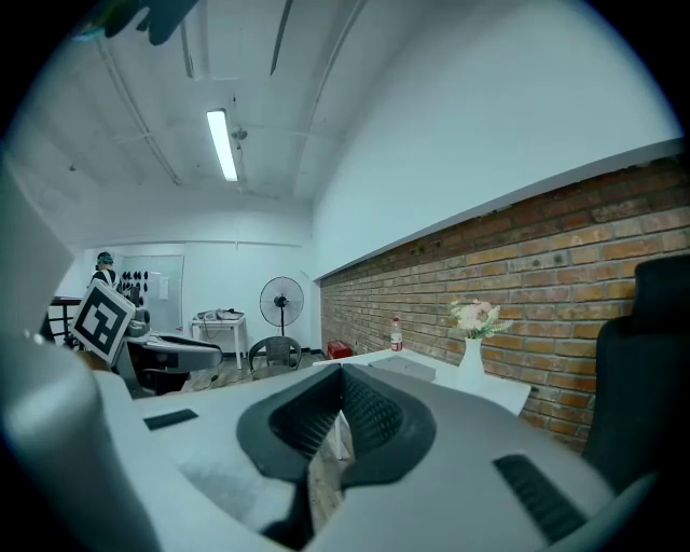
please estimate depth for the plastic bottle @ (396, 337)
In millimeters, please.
869
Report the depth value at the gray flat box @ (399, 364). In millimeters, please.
651
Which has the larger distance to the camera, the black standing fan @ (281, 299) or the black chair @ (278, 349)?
black standing fan
